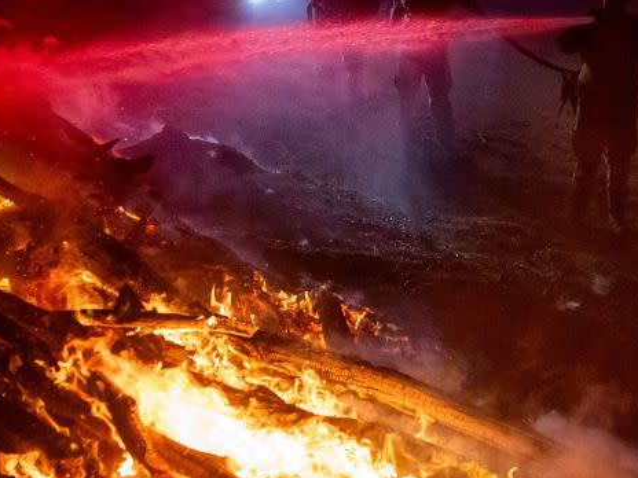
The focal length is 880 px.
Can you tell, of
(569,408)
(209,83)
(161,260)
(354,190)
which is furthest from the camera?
(209,83)

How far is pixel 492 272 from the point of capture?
21.3 feet

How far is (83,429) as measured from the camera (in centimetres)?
384

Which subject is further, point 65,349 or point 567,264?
point 567,264

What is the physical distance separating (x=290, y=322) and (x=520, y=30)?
7.55m

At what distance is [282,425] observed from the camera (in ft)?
12.9

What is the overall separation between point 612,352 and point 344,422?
2.23m

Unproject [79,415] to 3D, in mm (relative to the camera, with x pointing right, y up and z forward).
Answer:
(-1024, -753, 3856)

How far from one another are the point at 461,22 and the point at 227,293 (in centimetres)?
477

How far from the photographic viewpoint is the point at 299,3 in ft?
41.4

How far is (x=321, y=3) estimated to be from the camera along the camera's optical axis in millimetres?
9694

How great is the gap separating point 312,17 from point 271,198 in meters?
2.88

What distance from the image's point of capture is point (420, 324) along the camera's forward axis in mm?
5722

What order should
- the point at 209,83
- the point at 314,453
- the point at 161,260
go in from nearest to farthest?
1. the point at 314,453
2. the point at 161,260
3. the point at 209,83

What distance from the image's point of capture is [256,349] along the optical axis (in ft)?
14.3

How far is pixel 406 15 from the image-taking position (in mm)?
8853

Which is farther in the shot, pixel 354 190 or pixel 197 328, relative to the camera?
pixel 354 190

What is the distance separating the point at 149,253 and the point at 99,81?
4752mm

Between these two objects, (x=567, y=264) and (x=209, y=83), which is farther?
(x=209, y=83)

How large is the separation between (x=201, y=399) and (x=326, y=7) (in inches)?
256

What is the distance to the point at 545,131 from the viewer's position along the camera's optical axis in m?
10.3

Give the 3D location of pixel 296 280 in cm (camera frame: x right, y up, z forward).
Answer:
(-16, -29, 622)

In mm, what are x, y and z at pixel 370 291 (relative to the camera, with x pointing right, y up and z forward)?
(363, -369, 6179)
